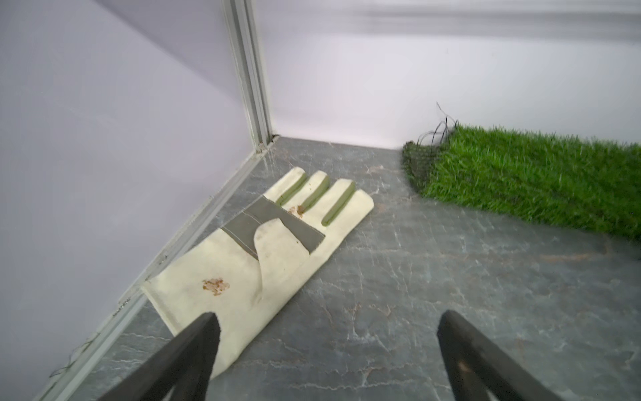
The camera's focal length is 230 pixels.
Where would the turf be in the camera's coordinate system (x right, y down, z forward)? Give x, y, z in meters.

0.294, -0.019, 0.274

Suppose the fingertips of the gripper sit at the origin. Along the camera axes, x right, y down, z forward, where is the glove, in meters?

-0.087, 0.025, 0.145

